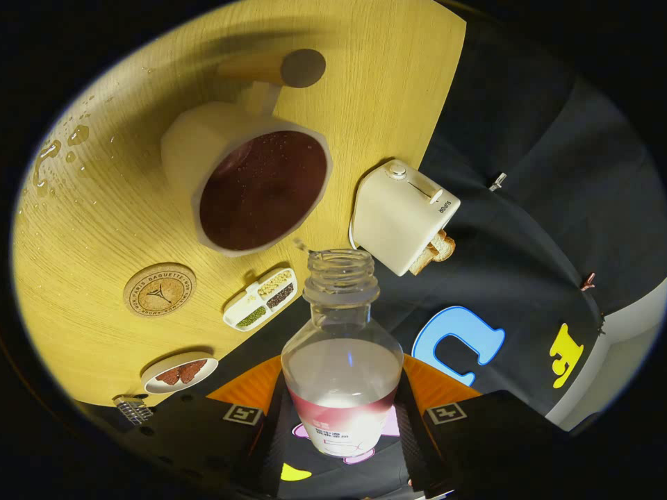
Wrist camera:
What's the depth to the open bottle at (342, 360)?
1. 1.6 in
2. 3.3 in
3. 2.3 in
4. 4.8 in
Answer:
2
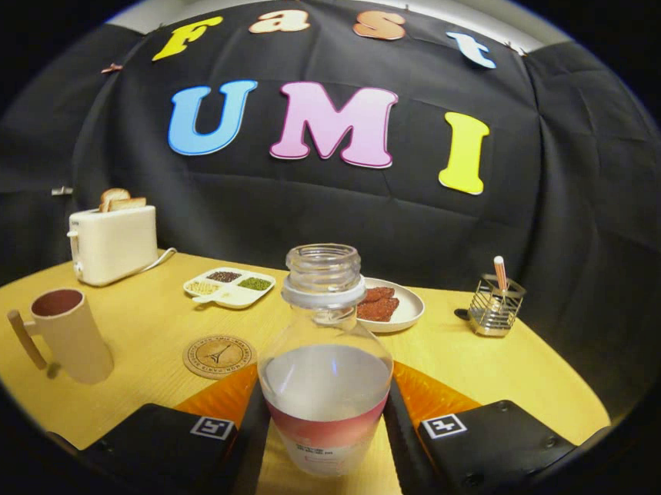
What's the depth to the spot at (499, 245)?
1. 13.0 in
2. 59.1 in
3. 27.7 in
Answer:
3
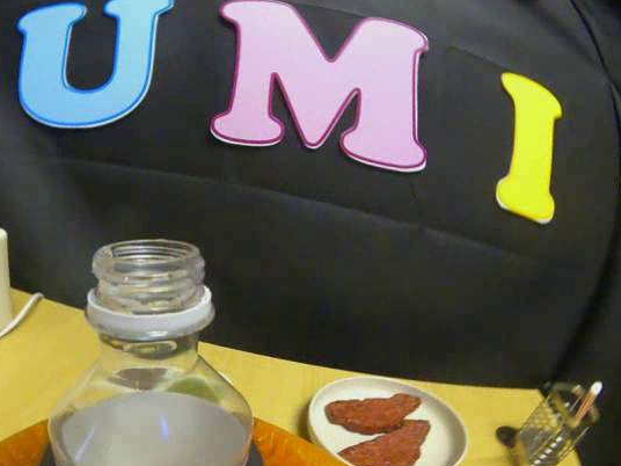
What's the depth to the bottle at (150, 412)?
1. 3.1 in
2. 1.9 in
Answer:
1
